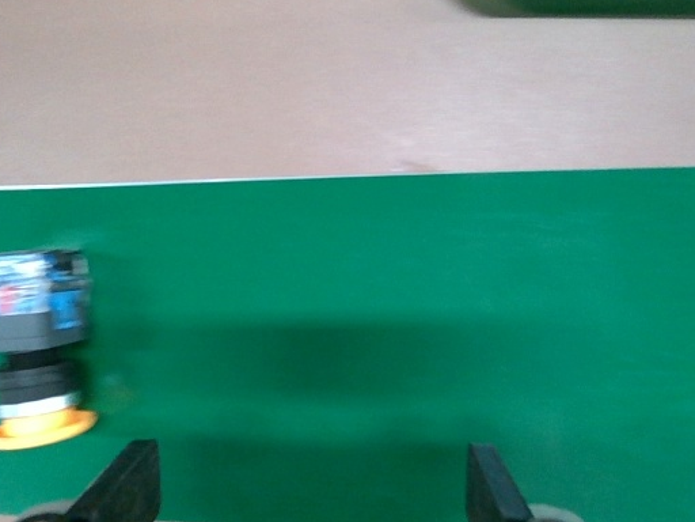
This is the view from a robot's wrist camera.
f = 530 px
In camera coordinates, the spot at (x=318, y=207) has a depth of 21.5 cm.
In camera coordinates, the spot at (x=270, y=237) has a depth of 21.9 cm.
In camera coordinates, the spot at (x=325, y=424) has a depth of 22.0 cm.
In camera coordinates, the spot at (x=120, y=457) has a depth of 13.6 cm.
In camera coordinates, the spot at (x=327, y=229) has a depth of 21.5 cm.
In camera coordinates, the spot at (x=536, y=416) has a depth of 20.9 cm.
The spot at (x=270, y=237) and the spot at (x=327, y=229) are 2.4 cm apart.
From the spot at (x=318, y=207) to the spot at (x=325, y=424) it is 9.1 cm.
